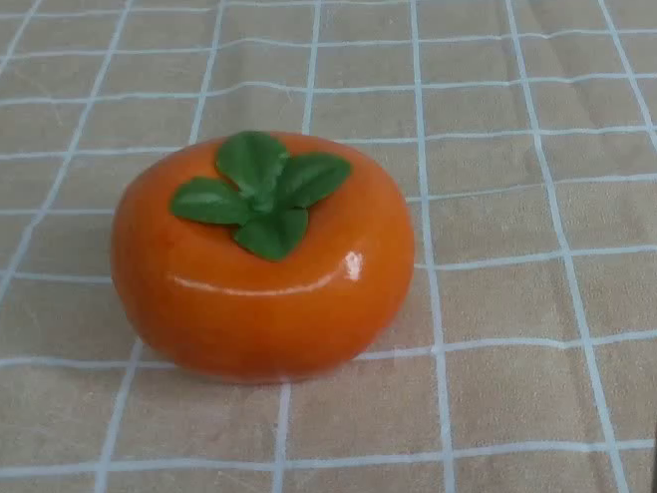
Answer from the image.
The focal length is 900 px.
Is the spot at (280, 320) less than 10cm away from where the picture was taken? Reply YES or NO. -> NO
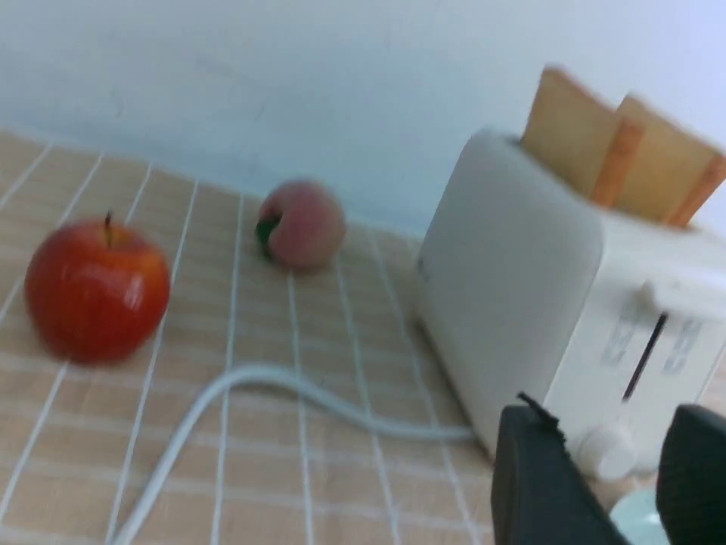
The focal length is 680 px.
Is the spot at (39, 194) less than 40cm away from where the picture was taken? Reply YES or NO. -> NO
